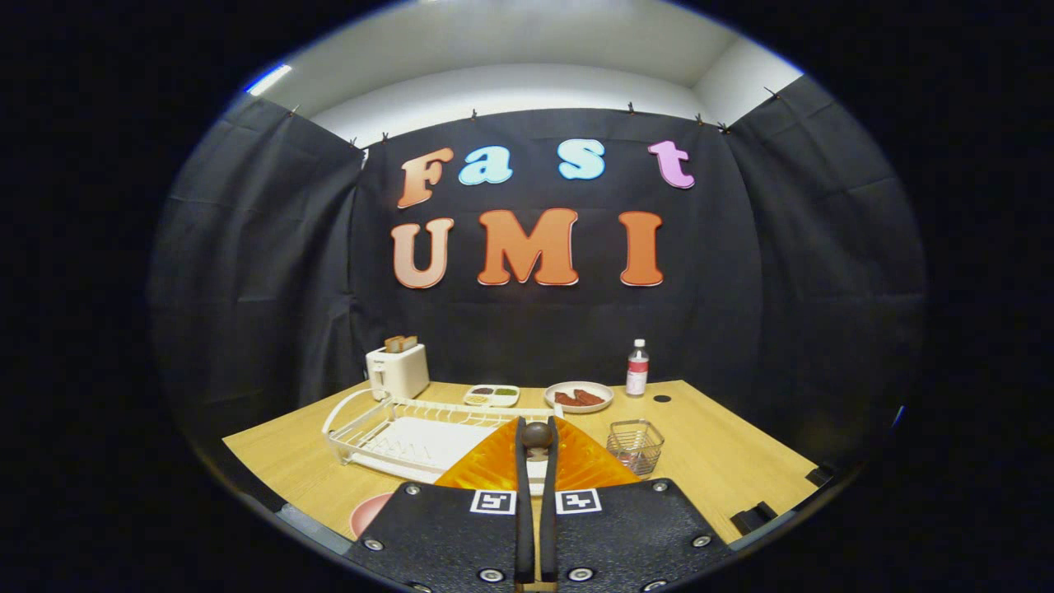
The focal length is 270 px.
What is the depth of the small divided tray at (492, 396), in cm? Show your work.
Real size ≈ 15.8 cm
Edges: (464, 396), (519, 396)
Size in the image = 519 − 464 = 55 px
Depth = focal length × real size ÷ size in the image = 270 × 15.8 ÷ 55 = 77.6 cm
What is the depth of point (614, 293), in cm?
89.4
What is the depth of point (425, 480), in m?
0.302
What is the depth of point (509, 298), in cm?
92.9
